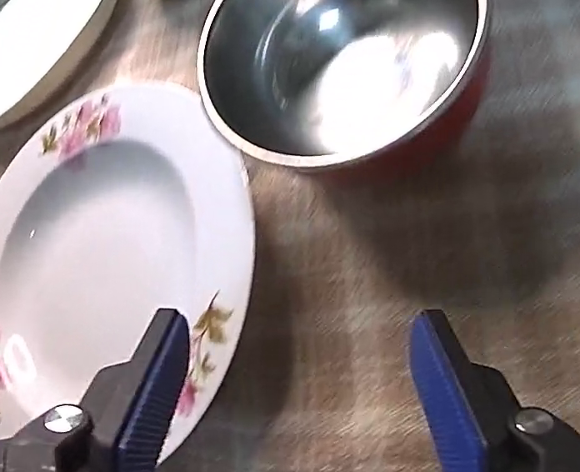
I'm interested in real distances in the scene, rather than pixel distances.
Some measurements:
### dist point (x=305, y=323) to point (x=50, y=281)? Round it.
6 inches

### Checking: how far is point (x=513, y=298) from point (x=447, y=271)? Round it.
1 inch

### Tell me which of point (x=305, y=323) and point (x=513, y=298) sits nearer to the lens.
point (x=513, y=298)

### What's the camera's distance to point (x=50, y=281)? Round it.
10 inches

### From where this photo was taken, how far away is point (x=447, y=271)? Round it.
7 inches

